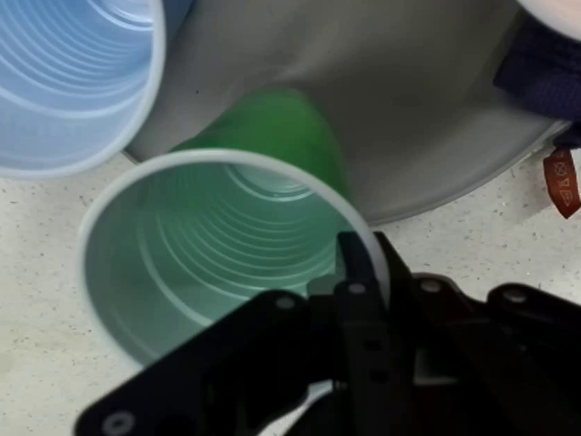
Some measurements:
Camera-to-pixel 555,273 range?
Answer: 0.309 m
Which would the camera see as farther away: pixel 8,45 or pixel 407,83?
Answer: pixel 407,83
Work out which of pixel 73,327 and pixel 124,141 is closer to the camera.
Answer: pixel 124,141
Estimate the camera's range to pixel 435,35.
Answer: 0.235 m
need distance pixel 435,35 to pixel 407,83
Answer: 0.025 m
